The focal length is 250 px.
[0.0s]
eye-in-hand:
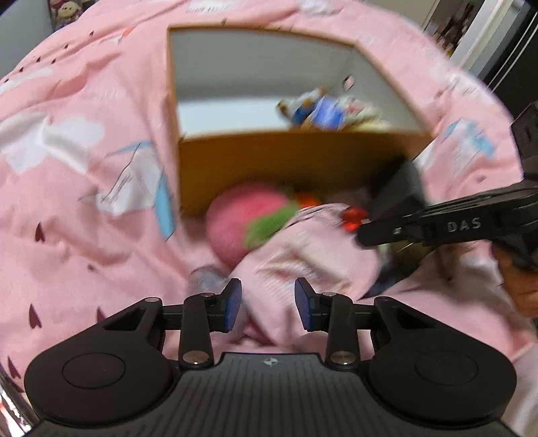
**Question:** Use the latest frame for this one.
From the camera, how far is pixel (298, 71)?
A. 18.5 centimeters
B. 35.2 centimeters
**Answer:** B

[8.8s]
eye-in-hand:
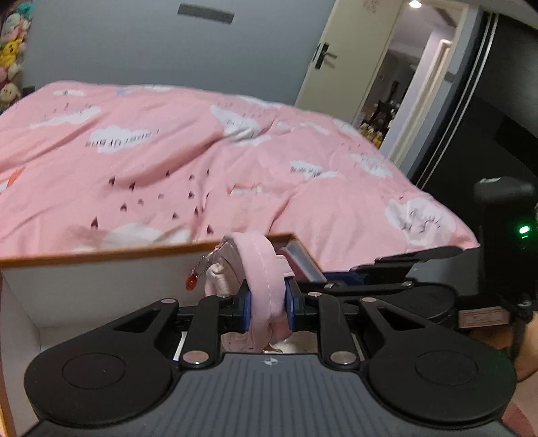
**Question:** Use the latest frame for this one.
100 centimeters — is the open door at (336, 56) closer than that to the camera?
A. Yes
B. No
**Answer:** B

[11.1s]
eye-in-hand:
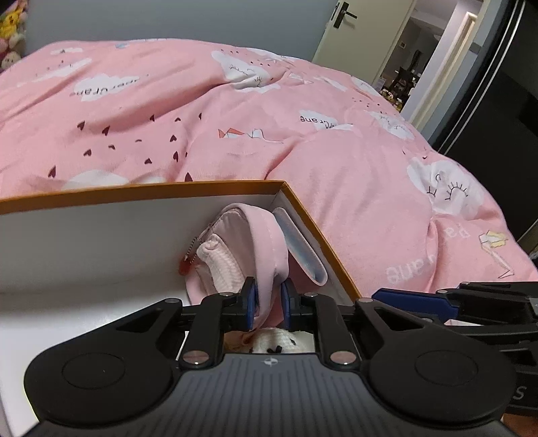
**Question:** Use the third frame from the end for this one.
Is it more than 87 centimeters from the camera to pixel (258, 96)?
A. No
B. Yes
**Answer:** A

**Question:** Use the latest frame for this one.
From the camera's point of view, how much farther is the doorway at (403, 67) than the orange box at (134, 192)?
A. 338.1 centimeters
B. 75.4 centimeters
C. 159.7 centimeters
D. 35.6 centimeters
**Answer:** A

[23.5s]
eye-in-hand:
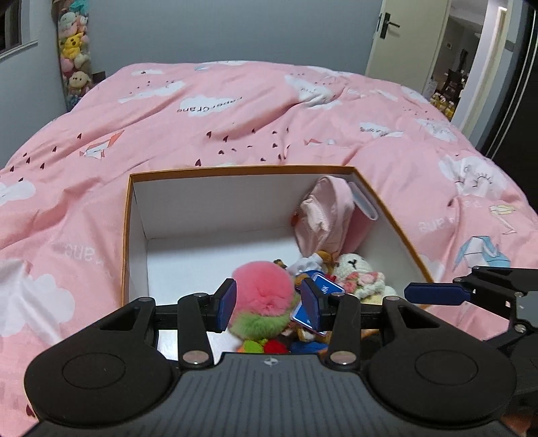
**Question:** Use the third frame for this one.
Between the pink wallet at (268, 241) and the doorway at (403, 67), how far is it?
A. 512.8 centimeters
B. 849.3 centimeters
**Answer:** A

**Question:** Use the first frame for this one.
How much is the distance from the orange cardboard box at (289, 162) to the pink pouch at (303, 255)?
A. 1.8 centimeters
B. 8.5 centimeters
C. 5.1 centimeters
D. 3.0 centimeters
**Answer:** B

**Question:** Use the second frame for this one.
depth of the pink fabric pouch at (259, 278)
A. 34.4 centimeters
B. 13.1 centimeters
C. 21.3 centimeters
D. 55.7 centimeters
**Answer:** B

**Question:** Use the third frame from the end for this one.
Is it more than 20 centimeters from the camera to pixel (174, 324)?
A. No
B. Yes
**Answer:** A

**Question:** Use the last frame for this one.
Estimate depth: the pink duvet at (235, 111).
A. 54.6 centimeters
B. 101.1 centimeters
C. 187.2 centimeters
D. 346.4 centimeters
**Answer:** A

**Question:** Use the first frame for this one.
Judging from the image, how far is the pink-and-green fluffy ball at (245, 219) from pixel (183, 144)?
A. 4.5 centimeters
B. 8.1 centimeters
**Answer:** B

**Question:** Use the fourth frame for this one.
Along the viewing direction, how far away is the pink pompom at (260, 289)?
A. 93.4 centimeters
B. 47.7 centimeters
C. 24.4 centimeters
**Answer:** C

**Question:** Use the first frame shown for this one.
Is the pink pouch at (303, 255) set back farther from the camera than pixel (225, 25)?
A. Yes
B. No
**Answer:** B

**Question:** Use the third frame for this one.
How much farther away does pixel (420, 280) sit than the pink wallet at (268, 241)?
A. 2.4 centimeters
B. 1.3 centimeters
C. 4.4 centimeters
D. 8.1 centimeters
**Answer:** D

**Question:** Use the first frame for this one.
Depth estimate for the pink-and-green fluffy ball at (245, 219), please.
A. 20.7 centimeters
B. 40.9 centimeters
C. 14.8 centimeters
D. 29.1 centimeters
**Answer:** A

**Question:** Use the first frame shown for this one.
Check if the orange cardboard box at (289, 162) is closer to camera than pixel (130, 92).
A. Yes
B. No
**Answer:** A

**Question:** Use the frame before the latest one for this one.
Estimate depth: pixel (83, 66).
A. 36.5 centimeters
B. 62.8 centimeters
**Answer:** A

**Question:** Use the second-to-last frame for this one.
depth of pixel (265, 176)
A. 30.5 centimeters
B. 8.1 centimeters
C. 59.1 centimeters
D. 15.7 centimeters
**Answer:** A

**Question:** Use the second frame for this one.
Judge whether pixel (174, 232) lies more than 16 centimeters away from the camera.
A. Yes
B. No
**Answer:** A

